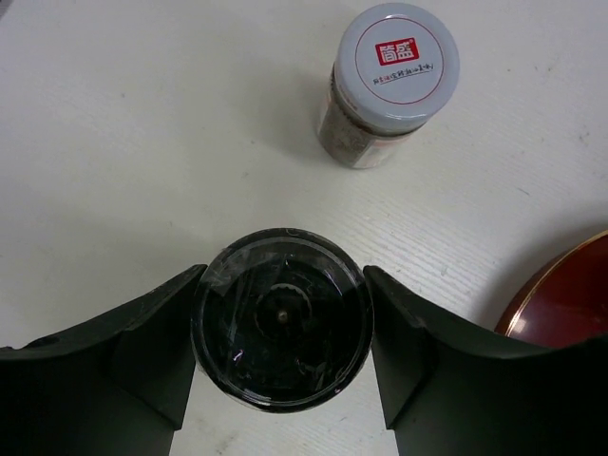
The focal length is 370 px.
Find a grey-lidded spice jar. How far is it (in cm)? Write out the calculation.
Pixel: (397, 62)
Endpoints: (333, 72), (445, 104)
Apparent size = sqrt((445 - 333)**2 + (104 - 72)**2) = 116 px
Physical size ~ 5.7 cm
Distance = focal length * physical size / apparent size = 370 * 5.7 / 116 = 18.2 cm
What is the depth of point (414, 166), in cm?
27.3
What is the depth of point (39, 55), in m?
0.261
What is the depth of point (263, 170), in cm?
26.5
